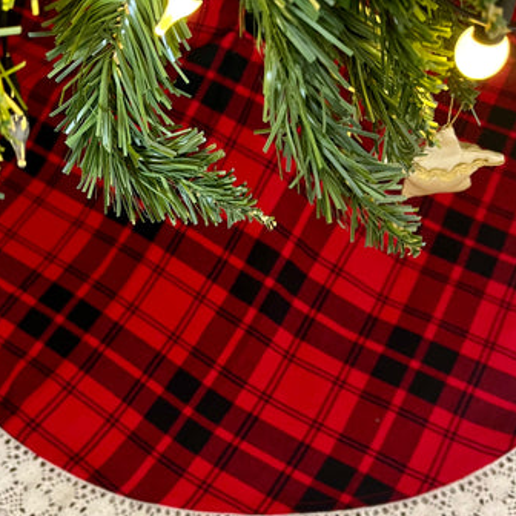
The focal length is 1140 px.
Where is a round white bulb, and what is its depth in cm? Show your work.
Position in the image: (479, 56)
Opposite edges: (455, 54), (507, 59)
Span in the image = √((507 − 455)² + (59 − 54)²) = 52 px
Actual span ≈ 2.4 cm
Depth = focal length × actual span / span in the image = 1140 × 2.4 / 52 = 52.6 cm
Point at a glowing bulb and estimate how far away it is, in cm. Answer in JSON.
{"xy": [177, 8], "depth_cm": 48.9}
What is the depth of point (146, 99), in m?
0.555
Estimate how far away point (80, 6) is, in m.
0.535
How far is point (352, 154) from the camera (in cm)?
56.3
